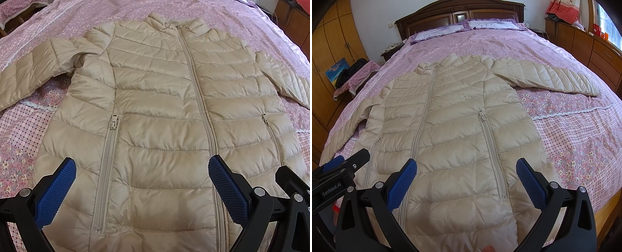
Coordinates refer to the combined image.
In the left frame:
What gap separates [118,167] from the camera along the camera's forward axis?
165mm

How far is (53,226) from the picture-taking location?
11.1 cm

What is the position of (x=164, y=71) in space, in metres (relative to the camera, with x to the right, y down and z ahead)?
(0.017, -0.091, 0.261)

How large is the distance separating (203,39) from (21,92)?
1.304 ft

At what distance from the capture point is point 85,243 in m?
0.114

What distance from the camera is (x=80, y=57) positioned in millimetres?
228

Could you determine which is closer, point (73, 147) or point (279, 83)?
point (73, 147)

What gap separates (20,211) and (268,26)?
1260mm

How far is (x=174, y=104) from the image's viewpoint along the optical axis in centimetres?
22.4

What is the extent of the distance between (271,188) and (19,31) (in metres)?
0.802

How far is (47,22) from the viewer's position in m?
0.379

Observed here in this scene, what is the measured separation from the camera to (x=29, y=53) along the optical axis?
9.61 inches

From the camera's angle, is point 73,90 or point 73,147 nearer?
point 73,147

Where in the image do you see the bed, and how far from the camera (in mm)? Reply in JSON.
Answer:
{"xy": [144, 2], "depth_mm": 525}

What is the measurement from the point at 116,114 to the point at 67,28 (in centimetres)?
35.3

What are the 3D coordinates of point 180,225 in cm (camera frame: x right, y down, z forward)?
(2.6, 9.7, 13.6)

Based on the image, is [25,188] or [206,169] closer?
[25,188]

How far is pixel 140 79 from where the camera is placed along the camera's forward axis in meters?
0.241
